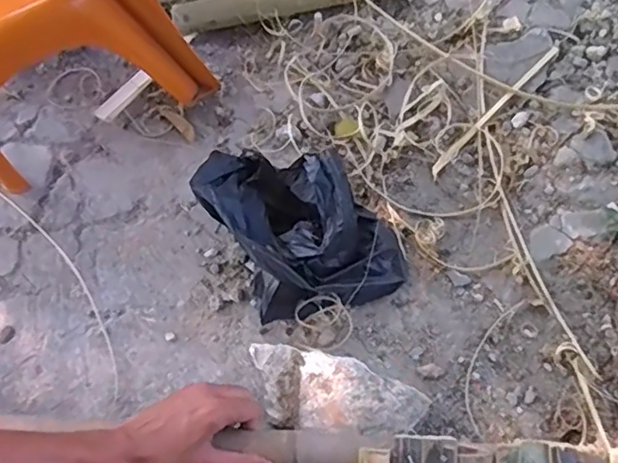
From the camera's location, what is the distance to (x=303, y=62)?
76.7 cm

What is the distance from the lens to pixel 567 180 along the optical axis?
2.251 ft

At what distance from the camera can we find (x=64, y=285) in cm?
71.6

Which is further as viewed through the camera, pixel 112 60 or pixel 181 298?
pixel 112 60

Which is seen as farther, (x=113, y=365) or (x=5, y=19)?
(x=113, y=365)

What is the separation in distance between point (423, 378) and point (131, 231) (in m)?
0.394

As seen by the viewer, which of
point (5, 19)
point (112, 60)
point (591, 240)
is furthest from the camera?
point (112, 60)

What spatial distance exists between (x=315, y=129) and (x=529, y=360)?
372 mm

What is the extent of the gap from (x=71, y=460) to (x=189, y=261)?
277mm

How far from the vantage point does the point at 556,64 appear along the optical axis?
2.316 ft

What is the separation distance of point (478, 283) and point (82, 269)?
47.6cm

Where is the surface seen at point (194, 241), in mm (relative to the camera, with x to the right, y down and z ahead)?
(-140, 12, 722)

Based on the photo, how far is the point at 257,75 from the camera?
2.562ft

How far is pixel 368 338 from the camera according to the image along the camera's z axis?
0.668 m

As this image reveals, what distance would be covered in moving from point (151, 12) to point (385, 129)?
0.986 feet

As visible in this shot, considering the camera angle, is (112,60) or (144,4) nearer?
(144,4)

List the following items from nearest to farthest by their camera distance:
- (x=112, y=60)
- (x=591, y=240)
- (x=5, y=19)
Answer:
1. (x=5, y=19)
2. (x=591, y=240)
3. (x=112, y=60)

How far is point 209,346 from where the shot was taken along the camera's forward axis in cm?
68.0

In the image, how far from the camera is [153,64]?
72.2 centimetres

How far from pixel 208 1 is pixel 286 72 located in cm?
16.0

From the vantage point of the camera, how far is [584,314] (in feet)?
2.164

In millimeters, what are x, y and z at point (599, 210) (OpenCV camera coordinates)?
(331, -24, 669)

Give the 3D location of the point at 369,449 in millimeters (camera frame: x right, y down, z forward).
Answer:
(58, 209, 565)
